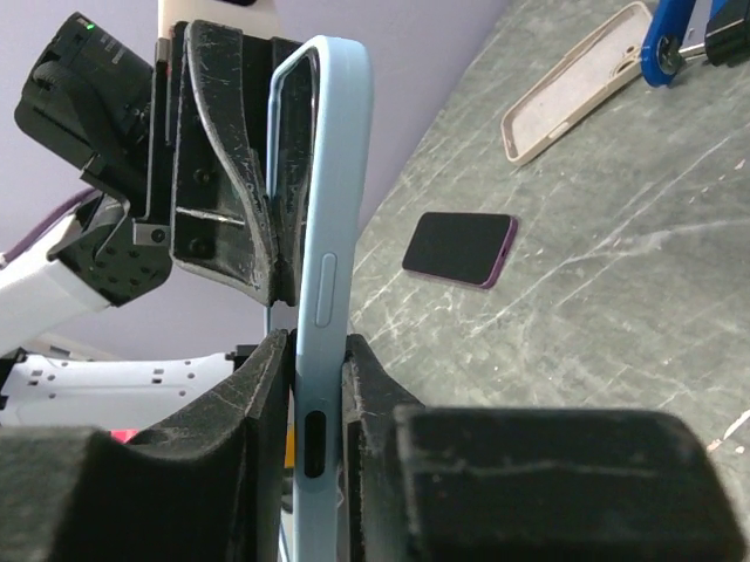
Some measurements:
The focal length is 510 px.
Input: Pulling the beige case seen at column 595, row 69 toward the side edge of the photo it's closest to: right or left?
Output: right
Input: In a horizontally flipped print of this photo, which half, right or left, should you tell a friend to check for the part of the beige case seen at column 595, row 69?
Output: left
